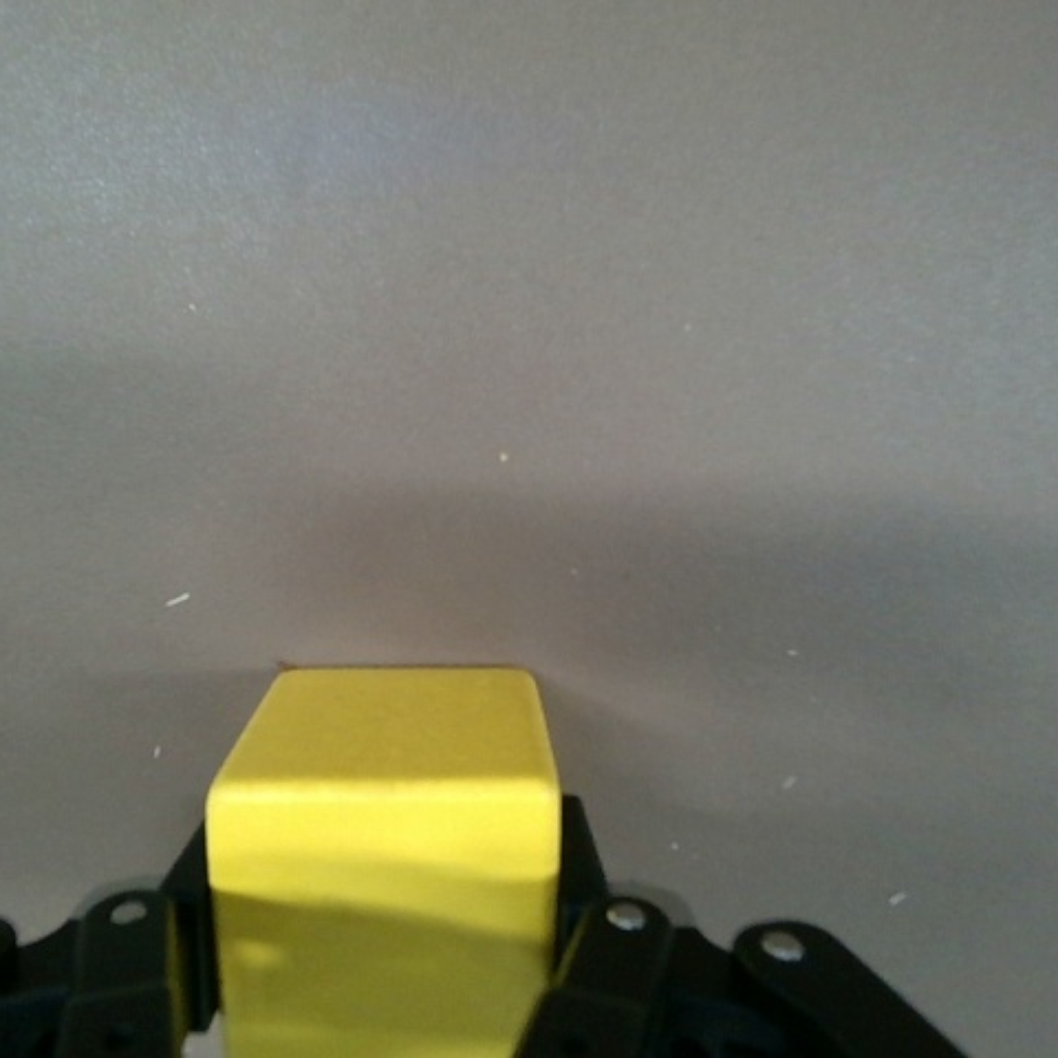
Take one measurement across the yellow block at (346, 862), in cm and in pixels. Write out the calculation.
Actual size ≈ 5.0 cm
Edges: (210, 862), (556, 862)
Apparent size = 556 − 210 = 346 px
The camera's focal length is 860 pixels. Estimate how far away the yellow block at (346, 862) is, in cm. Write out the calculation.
Distance from the camera = focal length × actual size ÷ apparent size = 860 × 5.0 ÷ 346 = 12.4 cm
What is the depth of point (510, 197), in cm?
14.8
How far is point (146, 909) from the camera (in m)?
0.117
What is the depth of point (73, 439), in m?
0.157
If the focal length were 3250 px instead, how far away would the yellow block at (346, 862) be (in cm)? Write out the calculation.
Distance from the camera = focal length × actual size ÷ apparent size = 3250 × 5.0 ÷ 346 = 47.0 cm
